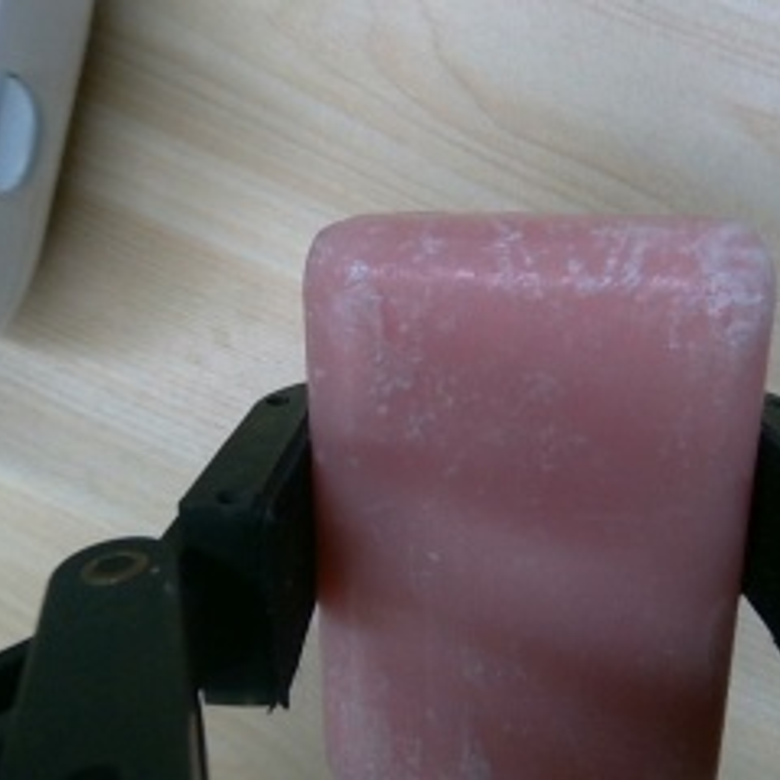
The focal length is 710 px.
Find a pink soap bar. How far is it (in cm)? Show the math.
Location: (541, 346)
Opposite edges: (316, 497), (749, 497)
Size in the image = 749 − 316 = 433 px
True size ≈ 4.7 cm
Distance = focal length × true size ÷ size in the image = 710 × 4.7 ÷ 433 = 7.7 cm
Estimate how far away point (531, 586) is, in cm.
7.6
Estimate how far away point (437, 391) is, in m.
0.073
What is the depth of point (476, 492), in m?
0.075
